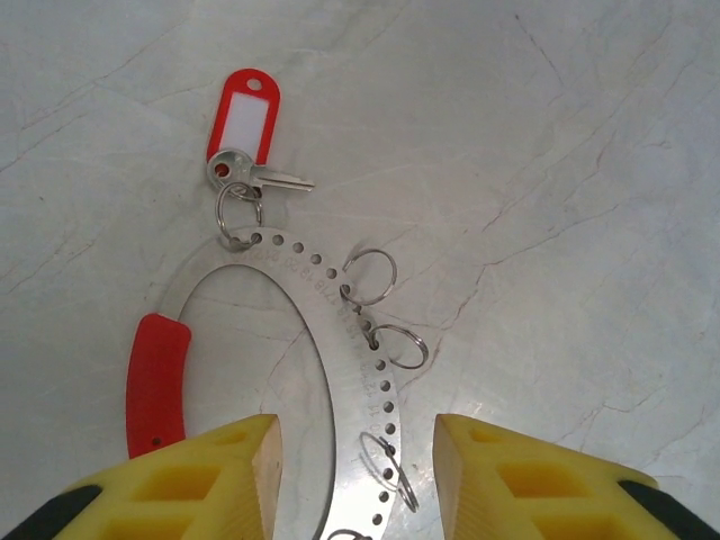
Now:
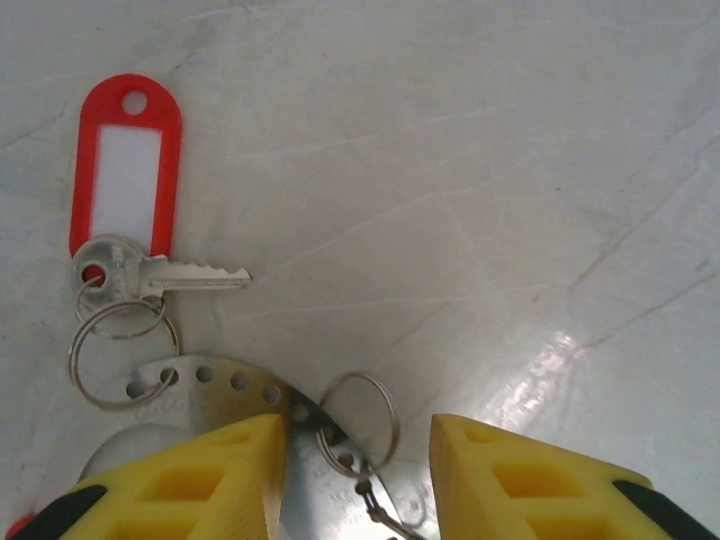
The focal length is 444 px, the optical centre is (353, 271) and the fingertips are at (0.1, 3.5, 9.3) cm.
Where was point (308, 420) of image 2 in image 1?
[336, 279]
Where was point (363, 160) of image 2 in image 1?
[375, 140]
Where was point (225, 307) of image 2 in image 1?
[291, 205]
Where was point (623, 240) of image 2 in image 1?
[511, 208]
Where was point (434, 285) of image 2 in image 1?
[410, 214]
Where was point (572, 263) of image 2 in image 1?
[484, 215]
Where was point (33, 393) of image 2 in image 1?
[166, 237]
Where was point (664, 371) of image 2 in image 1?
[534, 285]
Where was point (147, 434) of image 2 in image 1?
[235, 273]
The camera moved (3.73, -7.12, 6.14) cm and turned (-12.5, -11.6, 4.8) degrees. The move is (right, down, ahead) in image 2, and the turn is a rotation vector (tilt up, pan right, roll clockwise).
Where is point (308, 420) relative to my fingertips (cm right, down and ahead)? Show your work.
Same point in image 1: (336, 279)
Lens distortion: small
With the camera's turn undone = (336, 279) rotated by (12.5, 11.6, -4.8) degrees = (424, 178)
Disparity in y = 178 - 420 = -242 px
Pixels from centre = 178 - 271 = -93 px
Depth = (focal length * move down - pixels from centre * move ahead) / disparity = (444 * (-7.12) - (-93) * 6.14) / (-242) = (-3161.28 - (-571.02)) / (-242) = -2590.26 / (-242) = 10.7 cm
Right of the camera = (x - centre x) * depth / focal length = (308 - 353) * 10.7 / 444 = -1.1 cm
Down from the camera = (y - centre y) * depth / focal length = (420 - 271) * 10.7 / 444 = 3.6 cm
Offset = (right, down, depth) - fingertips = (-1.1, 3.6, 10.7) - (0.1, 3.5, 9.3) = (-1.2, 0.1, 1.4) cm
Would closing now pinch that exact spot? maybe
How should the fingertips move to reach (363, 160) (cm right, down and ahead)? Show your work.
Same point in image 1: (375, 140)
Lens distortion: small
With the camera's turn undone = (375, 140) rotated by (12.5, 11.6, -4.8) degrees = (457, 14)
Disparity in y = 14 - 160 = -146 px
Pixels from centre = 14 - 271 = -257 px
Depth = (focal length * move down - pixels from centre * move ahead) / disparity = (444 * (-7.12) - (-257) * 6.14) / (-146) = (-3161.28 - (-1577.98)) / (-146) = -1583.3 / (-146) = 10.8 cm
Right of the camera = (x - centre x) * depth / focal length = (363 - 353) * 10.8 / 444 = 0.2 cm
Down from the camera = (y - centre y) * depth / focal length = (160 - 271) * 10.8 / 444 = -2.7 cm
Offset = (right, down, depth) - fingertips = (0.2, -2.7, 10.8) - (0.1, 3.5, 9.3) = (0.1, -6.2, 1.5) cm
Would closing now pinch that exact spot? no
